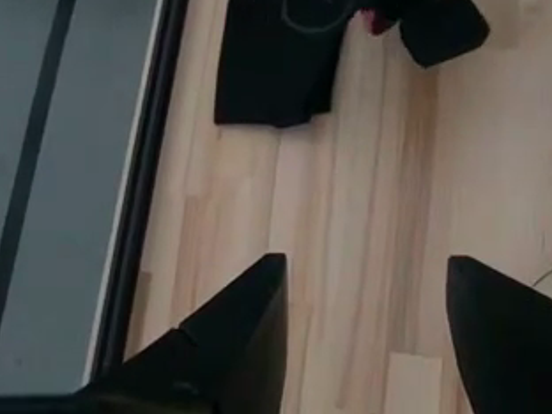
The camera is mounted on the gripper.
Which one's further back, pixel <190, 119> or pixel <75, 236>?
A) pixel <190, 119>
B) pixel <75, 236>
B
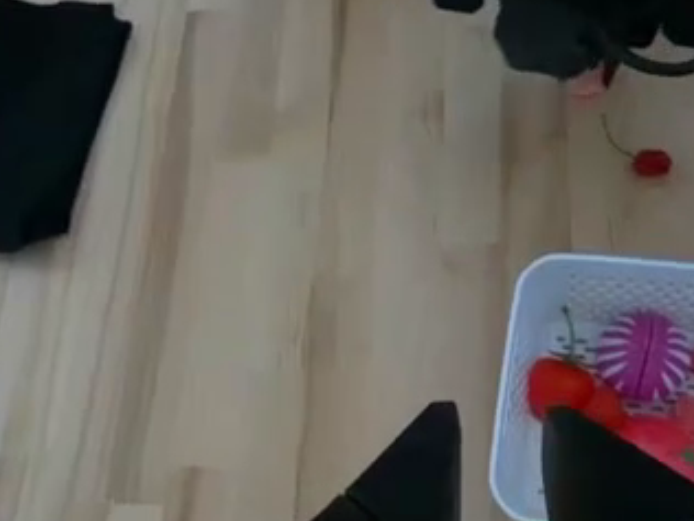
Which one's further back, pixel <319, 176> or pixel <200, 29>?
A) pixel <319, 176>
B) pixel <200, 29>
B
